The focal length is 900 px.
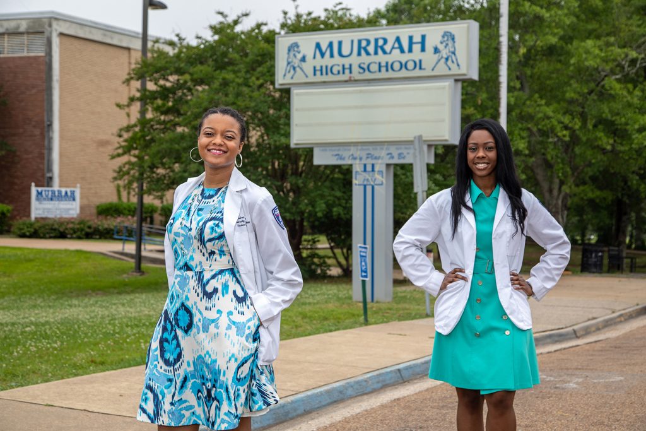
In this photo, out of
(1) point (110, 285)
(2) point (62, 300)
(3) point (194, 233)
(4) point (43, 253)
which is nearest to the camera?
(3) point (194, 233)

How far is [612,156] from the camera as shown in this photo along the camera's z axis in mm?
32031

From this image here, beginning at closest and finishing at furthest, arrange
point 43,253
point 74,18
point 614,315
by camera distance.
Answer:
point 614,315
point 43,253
point 74,18

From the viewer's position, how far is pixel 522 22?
3155cm

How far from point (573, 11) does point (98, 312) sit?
22.6 meters

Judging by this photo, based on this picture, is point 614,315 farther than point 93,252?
No

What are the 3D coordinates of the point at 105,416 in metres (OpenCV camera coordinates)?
(-1.61, 1.49, 6.69)

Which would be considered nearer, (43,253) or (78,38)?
(43,253)

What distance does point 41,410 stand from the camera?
6828 mm

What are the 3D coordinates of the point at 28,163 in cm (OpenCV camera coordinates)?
(-1417, -252, 4344)

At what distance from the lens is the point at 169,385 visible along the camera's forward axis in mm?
4156

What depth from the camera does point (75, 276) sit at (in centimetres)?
2581

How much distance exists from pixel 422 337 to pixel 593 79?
72.8 feet

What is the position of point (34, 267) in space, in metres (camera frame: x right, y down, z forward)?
(-8.74, 1.57, 27.33)

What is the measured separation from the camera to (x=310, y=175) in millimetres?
24609

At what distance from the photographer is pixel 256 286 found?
13.8 feet

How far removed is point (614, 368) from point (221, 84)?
622 inches

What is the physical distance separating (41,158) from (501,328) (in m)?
41.3

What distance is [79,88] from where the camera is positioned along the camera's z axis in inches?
1735

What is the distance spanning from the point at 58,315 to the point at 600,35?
23.3m

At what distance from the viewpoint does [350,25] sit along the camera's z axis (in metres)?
24.5

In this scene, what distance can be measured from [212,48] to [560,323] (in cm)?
1409

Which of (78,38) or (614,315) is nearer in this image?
(614,315)
